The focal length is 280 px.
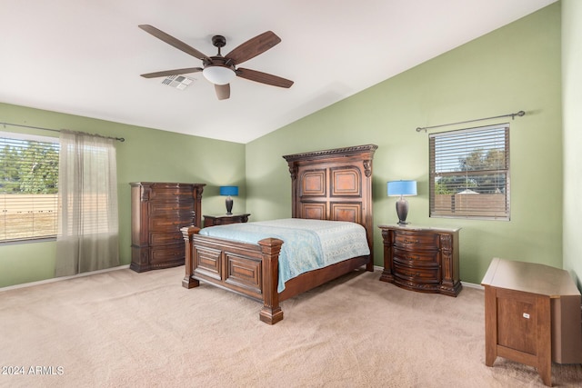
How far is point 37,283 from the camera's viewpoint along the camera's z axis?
400 centimetres

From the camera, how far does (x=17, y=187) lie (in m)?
3.88

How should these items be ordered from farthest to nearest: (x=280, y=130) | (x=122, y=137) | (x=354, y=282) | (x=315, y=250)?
(x=280, y=130) → (x=122, y=137) → (x=354, y=282) → (x=315, y=250)

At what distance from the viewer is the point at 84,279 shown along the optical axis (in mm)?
4219

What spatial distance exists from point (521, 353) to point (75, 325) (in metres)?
3.83

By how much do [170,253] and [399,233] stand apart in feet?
12.6

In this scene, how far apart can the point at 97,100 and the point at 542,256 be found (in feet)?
20.3

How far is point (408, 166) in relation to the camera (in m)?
4.24

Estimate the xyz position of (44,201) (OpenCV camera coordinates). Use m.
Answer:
(-3.68, 0.11, 4.11)

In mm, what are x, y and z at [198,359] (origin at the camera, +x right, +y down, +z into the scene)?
(-718, 1288, 2150)

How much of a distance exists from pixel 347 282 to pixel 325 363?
1.96 meters

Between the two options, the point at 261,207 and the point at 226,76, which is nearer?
the point at 226,76

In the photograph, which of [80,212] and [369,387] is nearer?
[369,387]

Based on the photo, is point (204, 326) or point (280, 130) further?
point (280, 130)

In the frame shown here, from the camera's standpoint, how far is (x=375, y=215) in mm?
4598

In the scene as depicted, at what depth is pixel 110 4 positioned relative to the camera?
2.38 m

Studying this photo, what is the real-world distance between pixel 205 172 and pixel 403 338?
194 inches

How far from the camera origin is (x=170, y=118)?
194 inches

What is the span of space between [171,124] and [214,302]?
11.4 feet

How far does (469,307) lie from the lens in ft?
10.1

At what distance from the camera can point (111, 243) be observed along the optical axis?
4.65 metres

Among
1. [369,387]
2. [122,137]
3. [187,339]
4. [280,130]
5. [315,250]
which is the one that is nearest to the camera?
[369,387]

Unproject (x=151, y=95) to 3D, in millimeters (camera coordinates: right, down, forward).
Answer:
(-2050, -1443, 4059)
